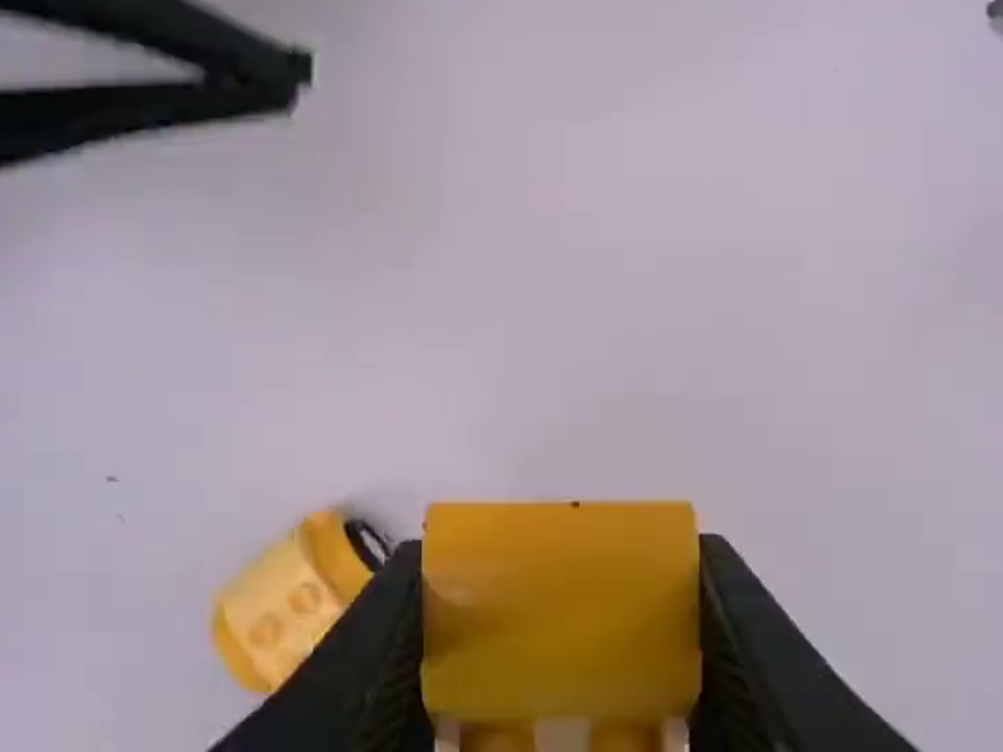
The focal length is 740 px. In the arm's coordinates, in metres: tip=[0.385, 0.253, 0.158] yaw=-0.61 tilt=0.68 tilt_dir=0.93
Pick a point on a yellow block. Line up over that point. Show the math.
Yellow block: at (561, 604)
Going straight down, the gripper lands at: (572, 580)
Gap right in the image ≈ -0.001 m
Gap up in the image ≈ -0.001 m
Image right, in the arm's axes = (cos(yaw), sin(yaw)) = (cos(-0.61), sin(-0.61)) = (0.820, -0.573)
Image up, in the arm's axes = (-sin(yaw), cos(yaw)) = (0.573, 0.820)
Move = gap right × image right + gap up × image up = -0.001 × (0.820, -0.573) + (-0.001) × (0.573, 0.820) = (-0.001, 0.000) m
New position = tip + move = (0.385, 0.253) + (-0.001, 0.000) = (0.384, 0.253) m
Length of the move = √((-0.001)² + 0.000²) = 0.001 m
Lined up already (within 0.02 m)? 0.001 < 0.02, so yes
